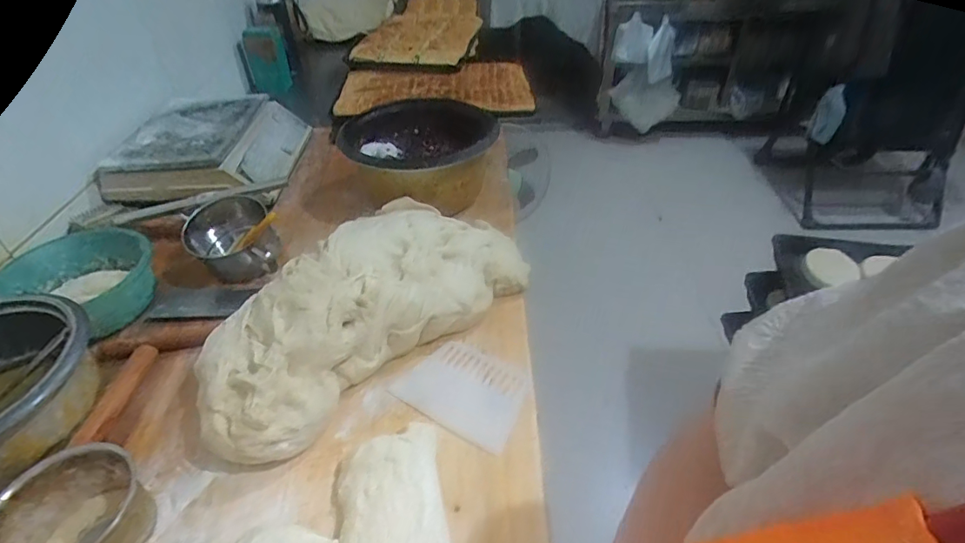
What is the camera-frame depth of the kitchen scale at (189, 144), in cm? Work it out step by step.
Opposite edges: (97, 169), (312, 128)
True size across the view ~ 43.9 cm
Apparent size = sqrt((312 - 97)**2 + (169 - 128)**2) = 219 px
Focal length ~ 500 px
Distance from the camera = focal length * true size / apparent size = 500 * 43.9 / 219 = 100.2 cm
